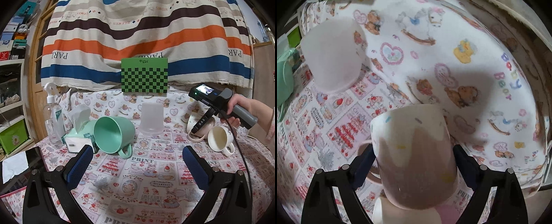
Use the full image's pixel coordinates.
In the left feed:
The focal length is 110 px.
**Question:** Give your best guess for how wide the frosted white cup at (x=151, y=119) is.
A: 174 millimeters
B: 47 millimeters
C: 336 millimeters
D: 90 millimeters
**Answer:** D

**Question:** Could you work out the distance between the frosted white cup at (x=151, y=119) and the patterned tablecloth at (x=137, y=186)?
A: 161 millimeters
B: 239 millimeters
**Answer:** B

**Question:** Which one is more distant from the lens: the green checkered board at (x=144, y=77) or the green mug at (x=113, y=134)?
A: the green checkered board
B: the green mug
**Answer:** A

